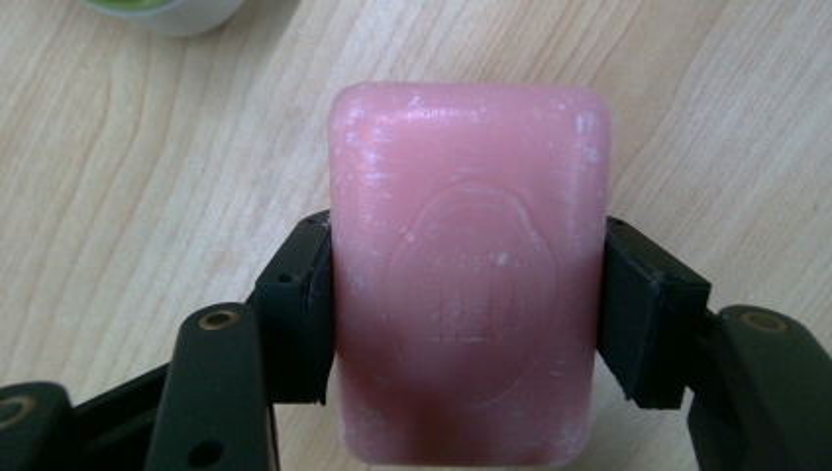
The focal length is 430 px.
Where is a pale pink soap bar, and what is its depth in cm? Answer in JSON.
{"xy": [469, 163], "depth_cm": 7.2}
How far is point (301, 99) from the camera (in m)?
0.12
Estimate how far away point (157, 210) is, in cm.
12.8
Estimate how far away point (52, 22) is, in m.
0.12
